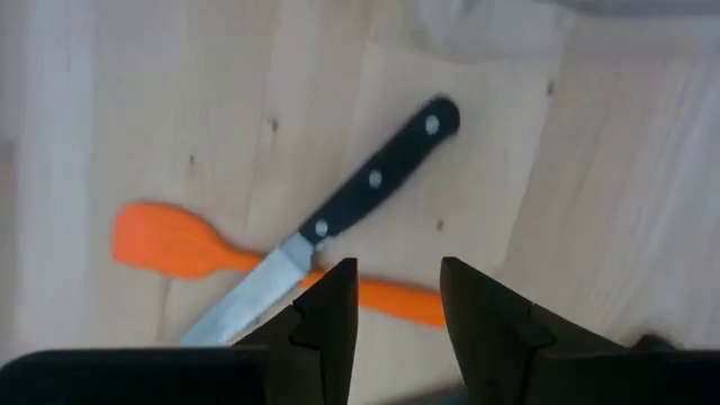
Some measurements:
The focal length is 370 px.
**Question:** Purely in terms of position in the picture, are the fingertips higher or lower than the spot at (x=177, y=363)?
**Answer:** higher

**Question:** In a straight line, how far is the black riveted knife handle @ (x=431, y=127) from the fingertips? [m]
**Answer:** 0.081 meters

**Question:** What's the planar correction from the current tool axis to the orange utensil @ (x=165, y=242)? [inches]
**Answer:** 4.7 inches left, 1.2 inches down

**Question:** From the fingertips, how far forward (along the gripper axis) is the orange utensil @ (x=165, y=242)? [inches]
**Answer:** 3.3 inches

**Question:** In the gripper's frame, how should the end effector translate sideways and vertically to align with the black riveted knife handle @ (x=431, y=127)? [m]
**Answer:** 0.021 meters right, 0.033 meters up

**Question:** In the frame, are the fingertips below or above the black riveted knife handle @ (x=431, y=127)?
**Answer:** below

